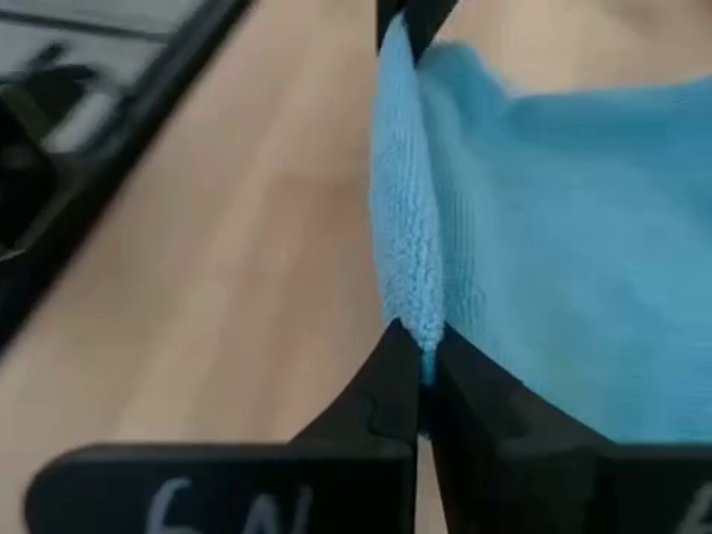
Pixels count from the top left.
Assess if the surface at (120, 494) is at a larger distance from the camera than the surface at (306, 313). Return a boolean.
false
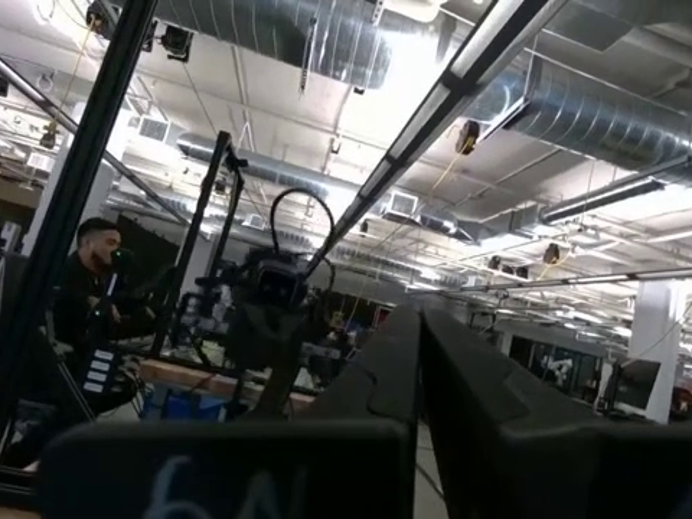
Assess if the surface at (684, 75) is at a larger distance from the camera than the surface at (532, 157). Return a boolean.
false
